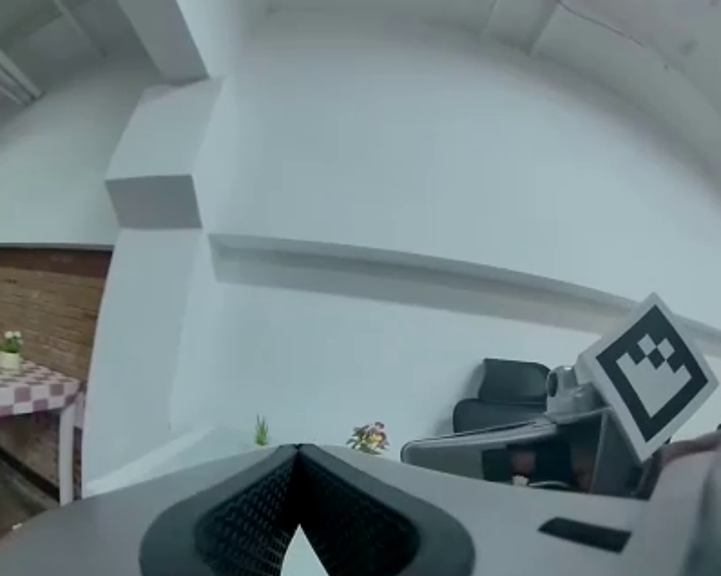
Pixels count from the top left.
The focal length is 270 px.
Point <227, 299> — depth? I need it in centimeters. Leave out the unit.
102.7
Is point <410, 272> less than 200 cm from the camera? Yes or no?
Yes
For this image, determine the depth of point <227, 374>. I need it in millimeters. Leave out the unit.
952
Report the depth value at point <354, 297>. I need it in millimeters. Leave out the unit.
1097
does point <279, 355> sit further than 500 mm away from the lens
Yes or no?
Yes
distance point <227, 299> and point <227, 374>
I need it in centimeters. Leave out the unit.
30.7
